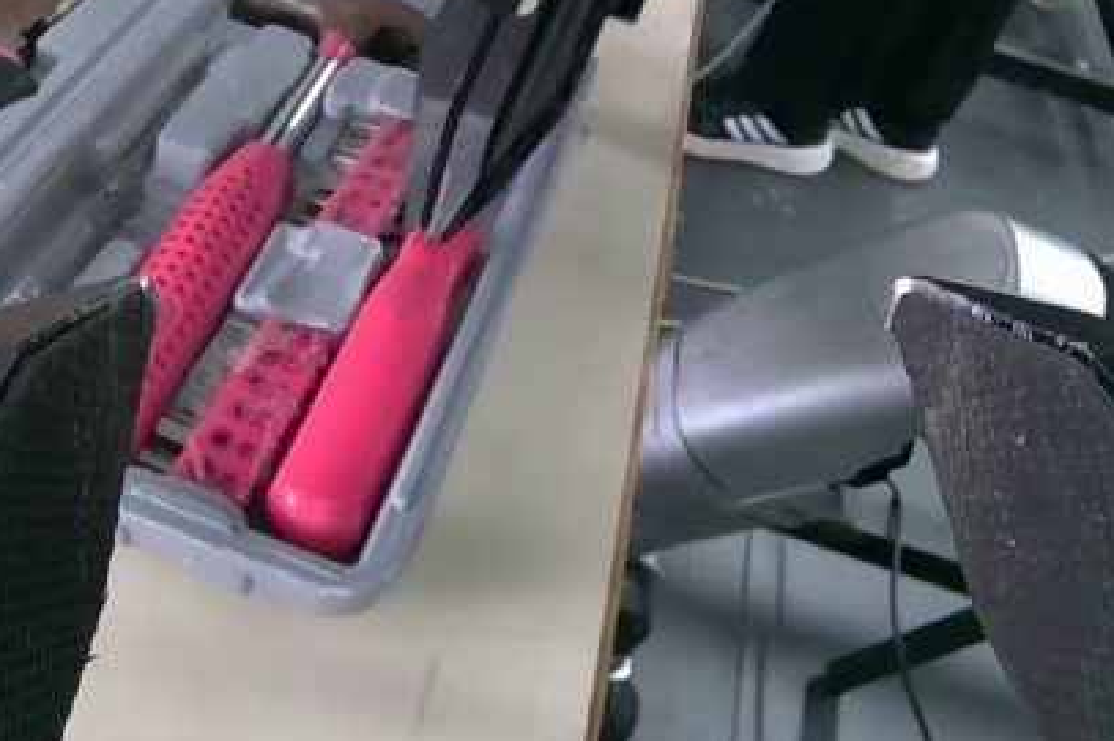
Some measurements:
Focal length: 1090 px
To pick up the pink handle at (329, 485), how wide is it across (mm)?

20 mm

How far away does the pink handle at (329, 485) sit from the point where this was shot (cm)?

21.1 cm

